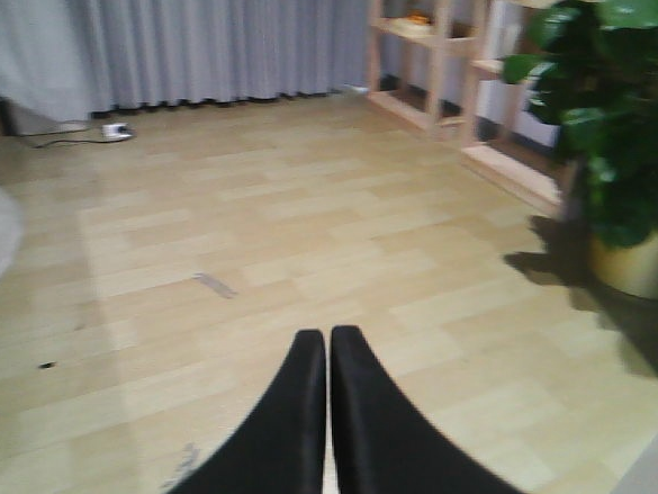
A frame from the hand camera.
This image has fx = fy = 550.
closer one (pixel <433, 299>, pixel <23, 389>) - Pixel <23, 389>
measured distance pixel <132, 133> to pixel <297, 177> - 98 cm
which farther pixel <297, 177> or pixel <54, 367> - Pixel <297, 177>
